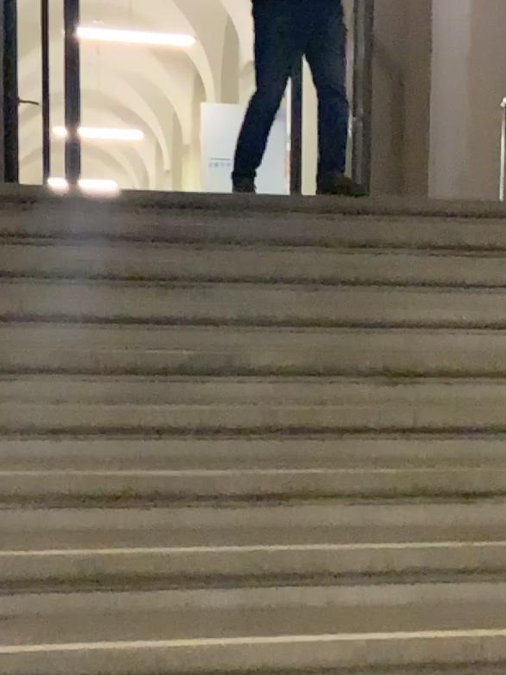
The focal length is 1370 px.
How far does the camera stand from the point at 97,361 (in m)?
4.12

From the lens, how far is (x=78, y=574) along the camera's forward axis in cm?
325

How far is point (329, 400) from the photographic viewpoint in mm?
4045

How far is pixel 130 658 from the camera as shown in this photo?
2.99 m

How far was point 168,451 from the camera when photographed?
12.2 ft

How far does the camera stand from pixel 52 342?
13.8 feet

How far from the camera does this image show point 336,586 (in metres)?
3.30

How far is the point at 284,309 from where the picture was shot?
4.58 meters

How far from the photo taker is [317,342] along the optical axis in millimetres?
4381
